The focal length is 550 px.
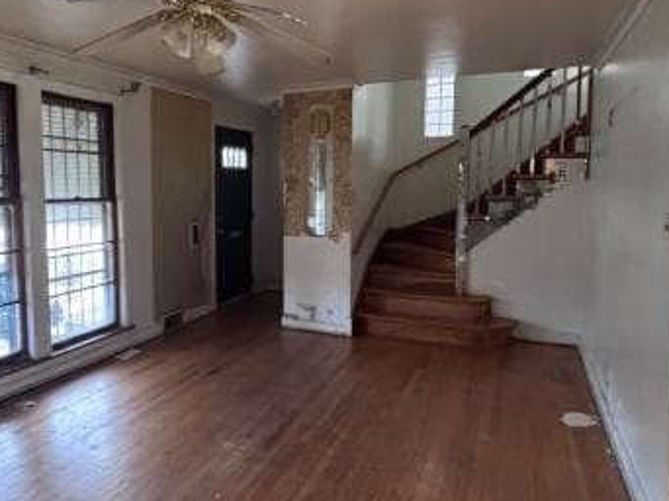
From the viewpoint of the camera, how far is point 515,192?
5.39m

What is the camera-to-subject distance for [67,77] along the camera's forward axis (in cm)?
380

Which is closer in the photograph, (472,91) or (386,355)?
(386,355)

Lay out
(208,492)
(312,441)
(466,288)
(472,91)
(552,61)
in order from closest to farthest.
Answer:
(208,492)
(312,441)
(552,61)
(466,288)
(472,91)

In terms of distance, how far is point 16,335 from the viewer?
365 cm

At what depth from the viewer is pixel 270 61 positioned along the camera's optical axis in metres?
4.04

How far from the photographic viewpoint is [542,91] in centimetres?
609

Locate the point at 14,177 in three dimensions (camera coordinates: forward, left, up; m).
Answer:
(3.50, 2.19, 0.50)

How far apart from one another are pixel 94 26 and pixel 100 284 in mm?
2195

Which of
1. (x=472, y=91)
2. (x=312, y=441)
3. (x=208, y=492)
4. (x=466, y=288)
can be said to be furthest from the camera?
(x=472, y=91)

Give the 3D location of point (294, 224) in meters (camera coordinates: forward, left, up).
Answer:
(5.33, 0.41, 0.27)

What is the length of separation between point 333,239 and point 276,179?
90.8 inches

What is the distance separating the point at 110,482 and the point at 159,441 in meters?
0.44

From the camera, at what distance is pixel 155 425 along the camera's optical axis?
10.4ft

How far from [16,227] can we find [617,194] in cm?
380

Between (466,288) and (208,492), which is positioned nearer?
(208,492)

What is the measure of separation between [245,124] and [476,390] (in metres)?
4.04

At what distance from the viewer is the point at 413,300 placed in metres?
5.28

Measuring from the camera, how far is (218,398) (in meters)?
3.61

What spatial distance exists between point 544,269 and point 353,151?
6.52 ft

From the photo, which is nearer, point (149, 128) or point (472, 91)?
point (149, 128)

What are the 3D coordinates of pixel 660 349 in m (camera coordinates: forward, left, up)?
(2.28, -1.24, -0.37)

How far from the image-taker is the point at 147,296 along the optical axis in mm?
4857
